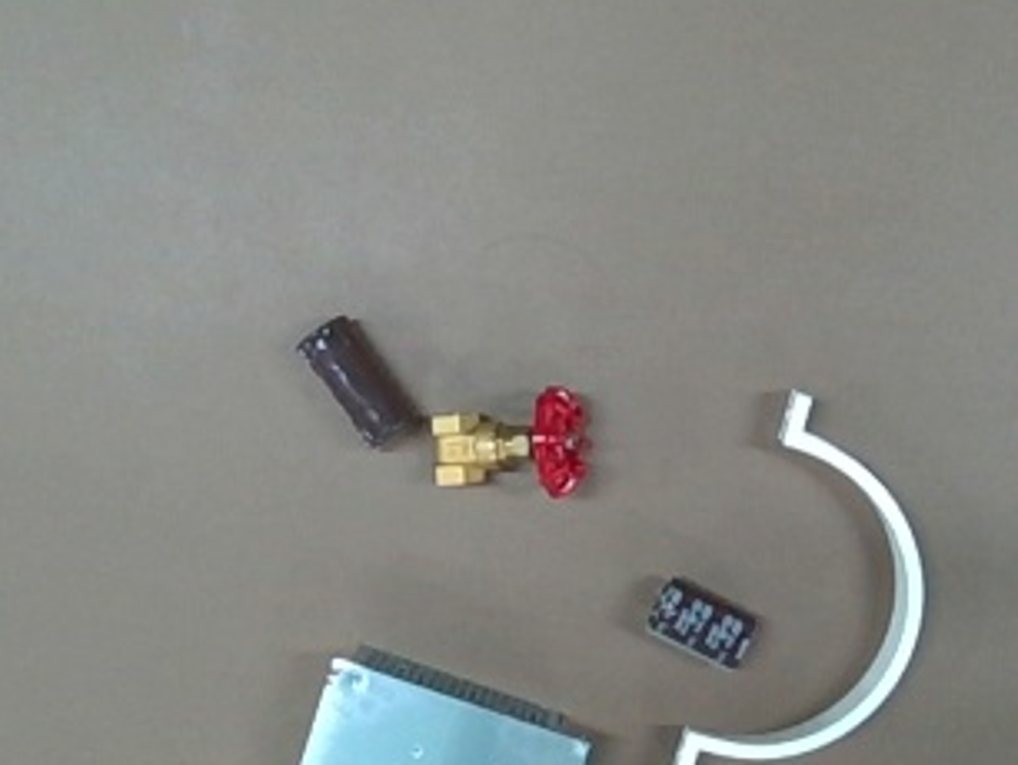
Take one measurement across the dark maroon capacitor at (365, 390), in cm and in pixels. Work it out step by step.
Actual size ≈ 6.3 cm
Edges: (321, 326), (397, 435)
Size in the image = sqrt((397 - 321)^2 + (435 - 326)^2) = 133 px
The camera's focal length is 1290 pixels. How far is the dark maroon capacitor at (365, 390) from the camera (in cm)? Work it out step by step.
Distance = focal length * actual size / size in the image = 1290 * 6.3 / 133 = 61.1 cm
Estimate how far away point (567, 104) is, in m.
0.62
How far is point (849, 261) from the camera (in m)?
0.62
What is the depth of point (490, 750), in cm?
61.9
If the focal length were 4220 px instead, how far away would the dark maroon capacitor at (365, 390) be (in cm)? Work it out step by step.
Distance = focal length * actual size / size in the image = 4220 * 6.3 / 133 = 199.9 cm
